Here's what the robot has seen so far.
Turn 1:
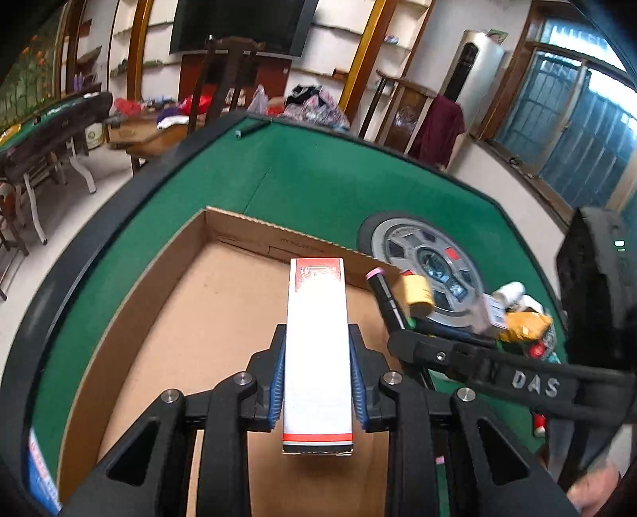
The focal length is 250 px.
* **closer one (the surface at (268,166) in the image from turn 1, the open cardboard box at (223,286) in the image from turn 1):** the open cardboard box at (223,286) in the image from turn 1
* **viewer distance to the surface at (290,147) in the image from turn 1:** 44.0 centimetres
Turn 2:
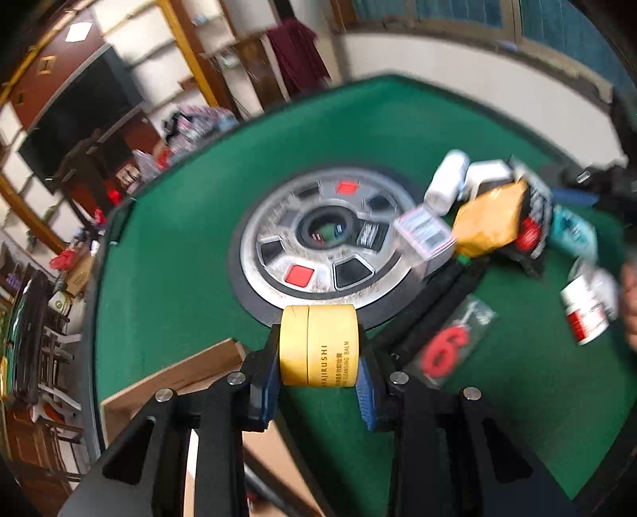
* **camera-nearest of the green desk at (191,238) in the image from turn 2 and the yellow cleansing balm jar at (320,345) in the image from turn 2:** the yellow cleansing balm jar
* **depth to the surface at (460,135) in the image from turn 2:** 29.5 centimetres
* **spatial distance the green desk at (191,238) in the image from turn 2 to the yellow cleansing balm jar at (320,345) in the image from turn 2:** 27.8 centimetres
